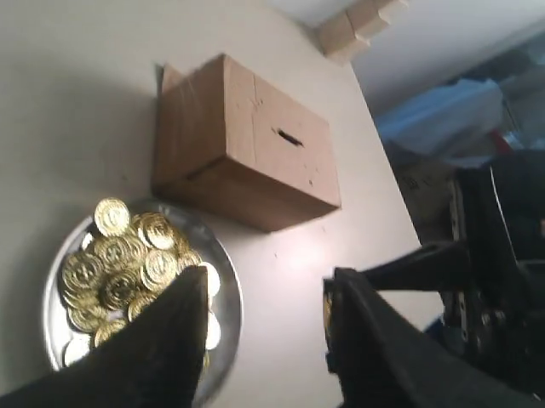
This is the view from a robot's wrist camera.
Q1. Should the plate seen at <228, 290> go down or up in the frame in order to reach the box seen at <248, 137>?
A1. up

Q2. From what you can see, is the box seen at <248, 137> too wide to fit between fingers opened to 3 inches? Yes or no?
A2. Yes

